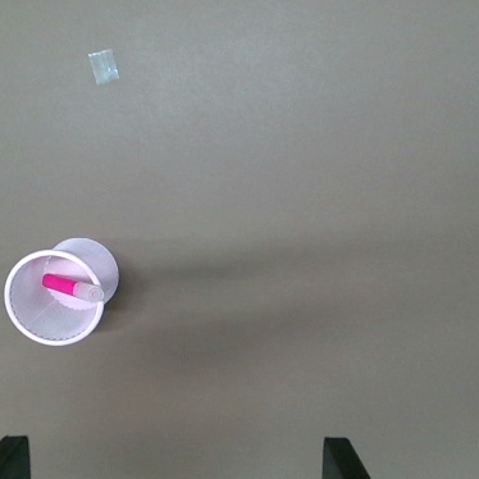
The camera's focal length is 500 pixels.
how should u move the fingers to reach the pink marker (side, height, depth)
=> Left by 0.104 m, up by 0.009 m, forward by 0.282 m
